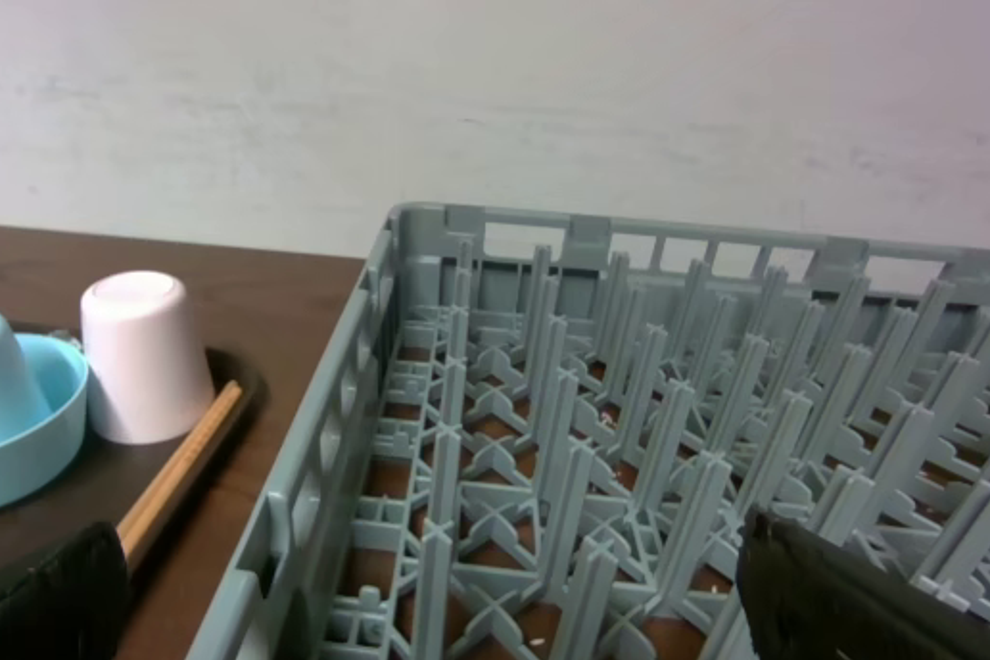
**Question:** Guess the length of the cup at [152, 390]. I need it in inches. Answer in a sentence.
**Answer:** In real life, the cup at [152, 390] is about 3.9 inches long.

